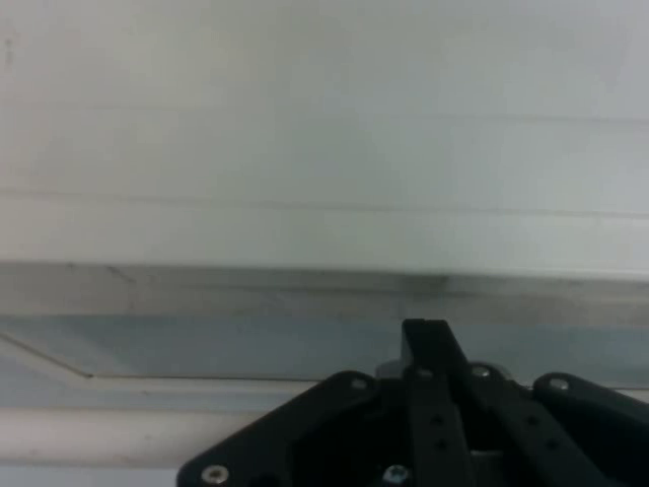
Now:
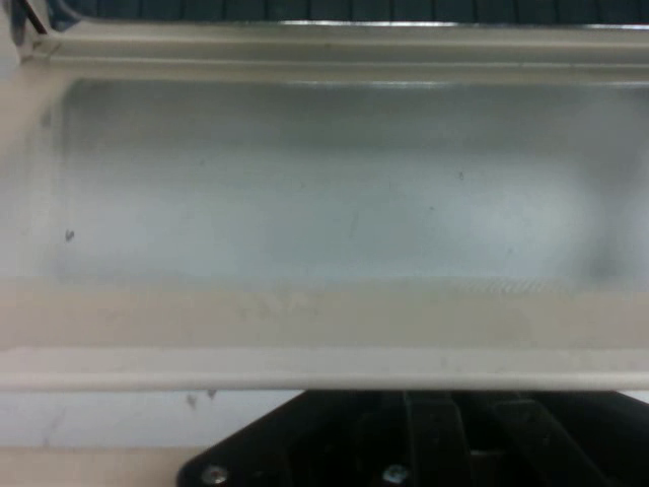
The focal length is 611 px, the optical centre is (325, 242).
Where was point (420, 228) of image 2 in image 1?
out of view
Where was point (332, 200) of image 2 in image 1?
out of view
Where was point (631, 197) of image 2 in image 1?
out of view
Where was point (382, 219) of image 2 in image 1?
out of view
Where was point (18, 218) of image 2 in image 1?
out of view
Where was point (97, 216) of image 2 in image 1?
out of view
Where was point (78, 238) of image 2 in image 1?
out of view
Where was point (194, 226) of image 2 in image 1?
out of view
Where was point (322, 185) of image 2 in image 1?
out of view
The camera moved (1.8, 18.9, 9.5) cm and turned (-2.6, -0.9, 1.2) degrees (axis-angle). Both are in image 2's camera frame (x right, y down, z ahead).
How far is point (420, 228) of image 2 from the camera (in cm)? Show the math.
In image 1: out of view, so can't triangulate
Depth ≈ 35.0 cm
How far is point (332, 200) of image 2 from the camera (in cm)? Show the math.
In image 1: out of view, so can't triangulate
Depth ≈ 35.5 cm
